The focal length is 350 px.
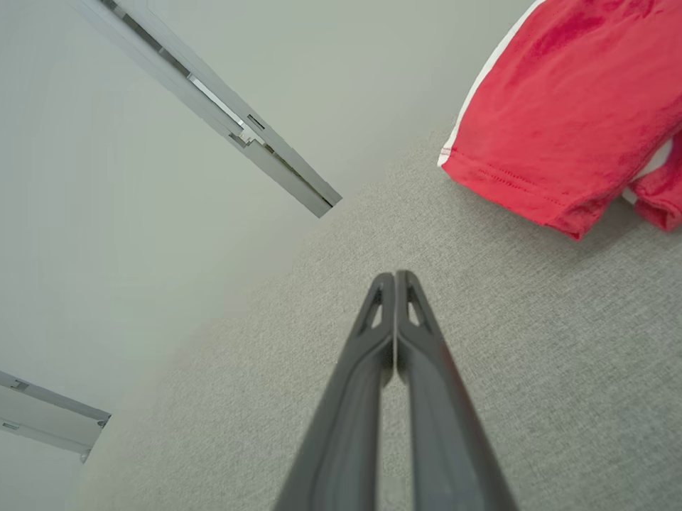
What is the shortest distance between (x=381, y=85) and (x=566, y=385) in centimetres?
65.0

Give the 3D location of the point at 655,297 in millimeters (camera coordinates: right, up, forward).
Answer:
(138, -19, 137)

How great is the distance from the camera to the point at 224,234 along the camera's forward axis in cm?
83.6

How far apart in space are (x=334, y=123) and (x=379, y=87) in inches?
4.36

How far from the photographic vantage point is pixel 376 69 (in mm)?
649

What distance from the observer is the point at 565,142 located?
15.9 centimetres

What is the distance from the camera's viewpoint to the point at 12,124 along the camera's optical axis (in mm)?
682

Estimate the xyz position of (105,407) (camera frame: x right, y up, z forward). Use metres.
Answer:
(-0.739, -0.480, 1.168)

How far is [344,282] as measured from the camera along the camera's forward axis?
0.311 metres

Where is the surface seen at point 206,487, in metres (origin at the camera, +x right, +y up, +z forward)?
(-0.105, -0.182, 0.282)

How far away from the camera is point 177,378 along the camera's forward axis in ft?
1.548

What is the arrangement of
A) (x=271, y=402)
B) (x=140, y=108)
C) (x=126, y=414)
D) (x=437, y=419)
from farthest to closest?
(x=140, y=108) → (x=126, y=414) → (x=271, y=402) → (x=437, y=419)

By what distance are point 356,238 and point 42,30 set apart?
2.205 ft

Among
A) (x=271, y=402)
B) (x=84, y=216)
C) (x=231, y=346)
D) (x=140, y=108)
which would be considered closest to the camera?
(x=271, y=402)

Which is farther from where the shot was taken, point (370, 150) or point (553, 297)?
point (370, 150)

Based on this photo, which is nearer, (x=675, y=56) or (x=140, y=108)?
(x=675, y=56)

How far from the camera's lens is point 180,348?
54.4 cm

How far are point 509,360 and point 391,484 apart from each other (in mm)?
87

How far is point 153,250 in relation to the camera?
85.2 centimetres

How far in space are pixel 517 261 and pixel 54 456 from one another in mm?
1381

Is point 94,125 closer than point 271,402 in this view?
No

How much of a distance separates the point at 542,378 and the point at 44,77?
0.864 meters

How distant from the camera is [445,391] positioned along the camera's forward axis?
6.3 centimetres
